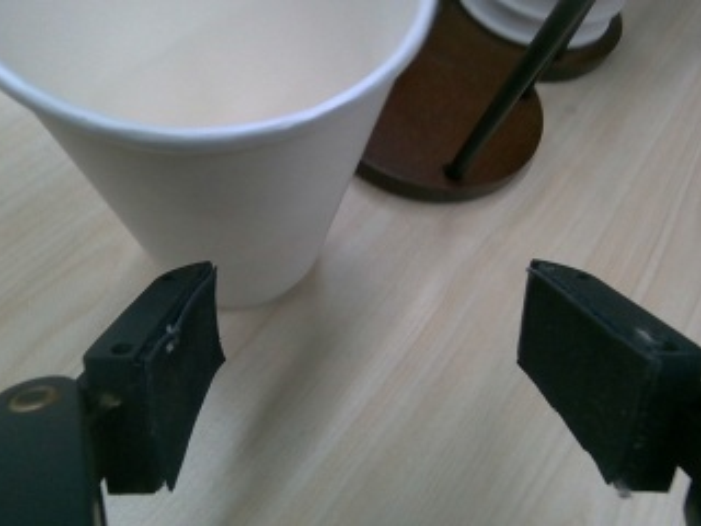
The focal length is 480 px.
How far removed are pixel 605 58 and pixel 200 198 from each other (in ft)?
0.823

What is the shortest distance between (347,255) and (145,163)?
0.369ft

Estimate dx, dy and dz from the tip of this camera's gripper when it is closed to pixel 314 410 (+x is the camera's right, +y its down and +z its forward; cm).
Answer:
(-1.6, 4.2, 4.6)

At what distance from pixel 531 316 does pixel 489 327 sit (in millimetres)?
90

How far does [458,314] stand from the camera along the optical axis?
185mm

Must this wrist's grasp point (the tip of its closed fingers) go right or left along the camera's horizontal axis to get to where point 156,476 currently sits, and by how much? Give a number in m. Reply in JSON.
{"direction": "left", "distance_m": 0.033}

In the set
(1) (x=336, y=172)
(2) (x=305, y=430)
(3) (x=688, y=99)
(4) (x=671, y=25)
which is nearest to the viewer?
(1) (x=336, y=172)

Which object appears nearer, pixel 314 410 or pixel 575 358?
pixel 575 358

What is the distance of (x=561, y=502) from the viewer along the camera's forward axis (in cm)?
16.1

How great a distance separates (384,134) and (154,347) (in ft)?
0.510

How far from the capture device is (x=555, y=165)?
0.227 metres

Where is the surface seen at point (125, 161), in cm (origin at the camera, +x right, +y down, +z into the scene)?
(-4.0, -1.8, 8.2)

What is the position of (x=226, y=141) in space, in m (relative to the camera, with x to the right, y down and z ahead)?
(-0.020, -0.019, 0.075)

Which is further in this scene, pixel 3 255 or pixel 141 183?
pixel 3 255

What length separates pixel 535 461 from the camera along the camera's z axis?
16.6 centimetres

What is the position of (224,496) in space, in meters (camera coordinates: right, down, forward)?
(-0.039, 0.072, 0.144)

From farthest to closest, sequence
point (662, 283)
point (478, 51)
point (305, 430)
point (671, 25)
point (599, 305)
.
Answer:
point (671, 25) → point (478, 51) → point (662, 283) → point (305, 430) → point (599, 305)

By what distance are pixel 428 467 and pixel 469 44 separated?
196mm

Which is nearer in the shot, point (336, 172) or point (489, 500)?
point (336, 172)

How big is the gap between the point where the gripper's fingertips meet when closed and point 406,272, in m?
0.077

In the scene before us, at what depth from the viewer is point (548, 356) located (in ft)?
0.304

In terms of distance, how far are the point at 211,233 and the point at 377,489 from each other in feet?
0.348

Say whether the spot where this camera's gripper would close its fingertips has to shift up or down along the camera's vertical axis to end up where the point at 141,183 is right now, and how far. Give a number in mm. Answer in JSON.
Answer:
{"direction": "up", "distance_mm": 23}

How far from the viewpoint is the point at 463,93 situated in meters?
0.222

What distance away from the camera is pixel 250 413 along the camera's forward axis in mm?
156

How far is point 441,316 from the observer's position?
183 millimetres

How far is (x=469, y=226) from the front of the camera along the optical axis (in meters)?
0.204
